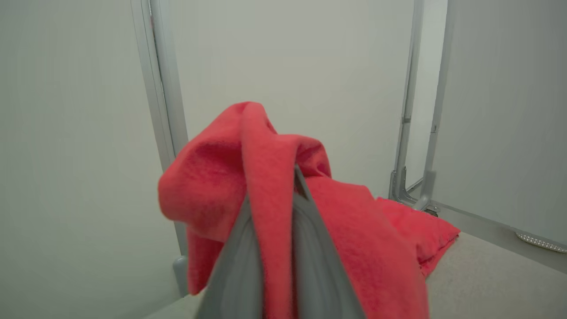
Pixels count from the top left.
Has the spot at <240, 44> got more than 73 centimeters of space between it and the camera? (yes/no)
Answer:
No
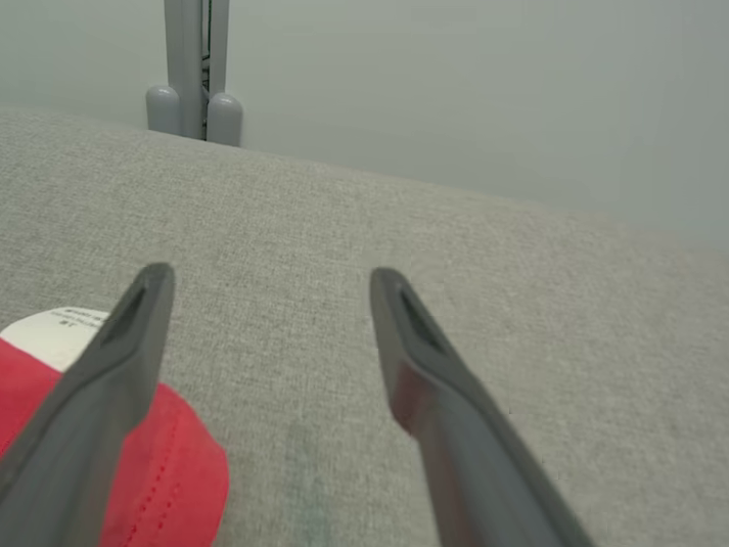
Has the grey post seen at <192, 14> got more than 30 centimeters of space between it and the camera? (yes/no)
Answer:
Yes
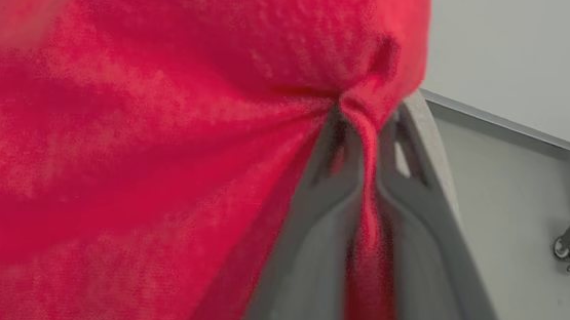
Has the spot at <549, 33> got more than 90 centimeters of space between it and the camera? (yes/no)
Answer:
No
